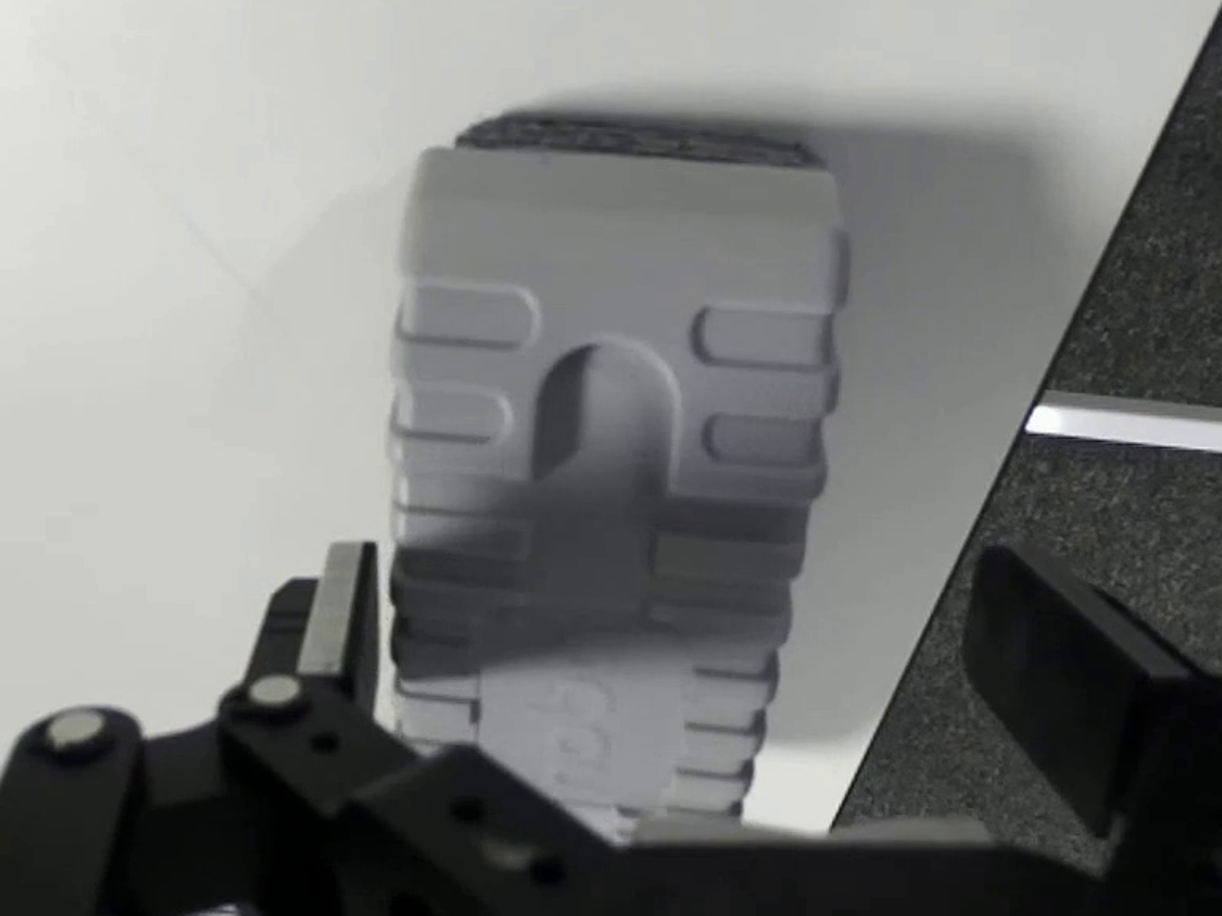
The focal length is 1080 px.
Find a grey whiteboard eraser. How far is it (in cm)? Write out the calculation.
Position in the image: (620, 255)
Edges: (389, 453), (820, 495)
Size in pixels = sqrt((820 - 389)^2 + (495 - 453)^2) = 433 px
True size ≈ 5.5 cm
Distance = focal length * true size / size in pixels = 1080 * 5.5 / 433 = 13.7 cm
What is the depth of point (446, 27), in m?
0.155
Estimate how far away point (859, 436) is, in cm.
18.8
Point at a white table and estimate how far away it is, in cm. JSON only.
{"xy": [146, 198], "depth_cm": 17.4}
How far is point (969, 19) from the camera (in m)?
0.148
